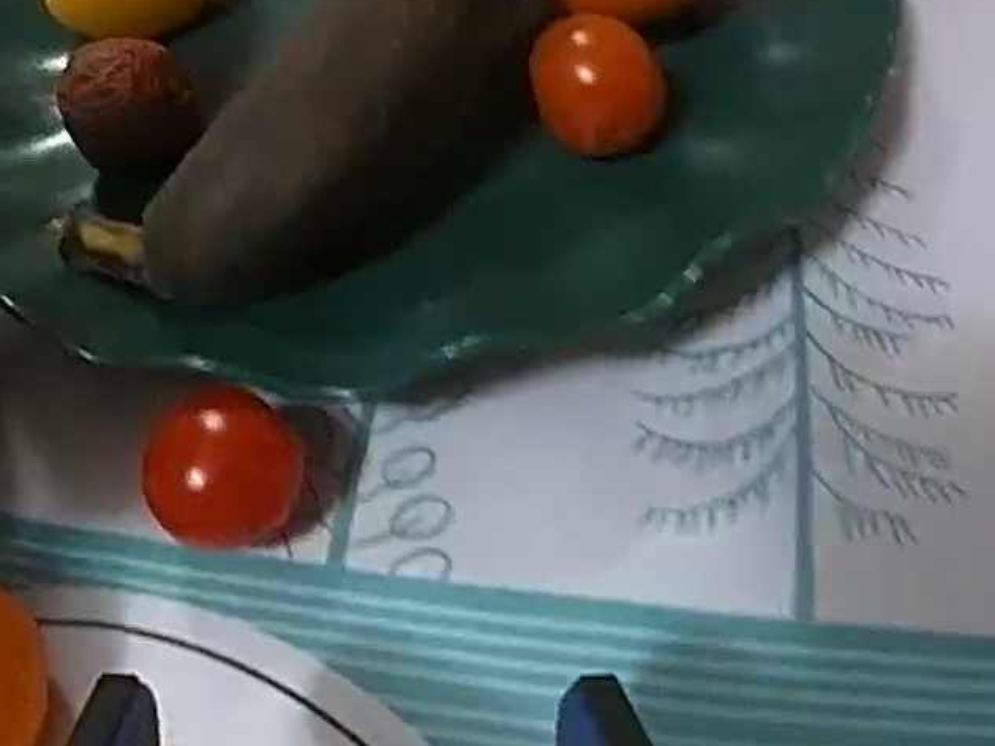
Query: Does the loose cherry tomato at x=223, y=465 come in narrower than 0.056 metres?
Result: yes
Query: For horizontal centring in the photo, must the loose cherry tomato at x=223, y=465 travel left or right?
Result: right
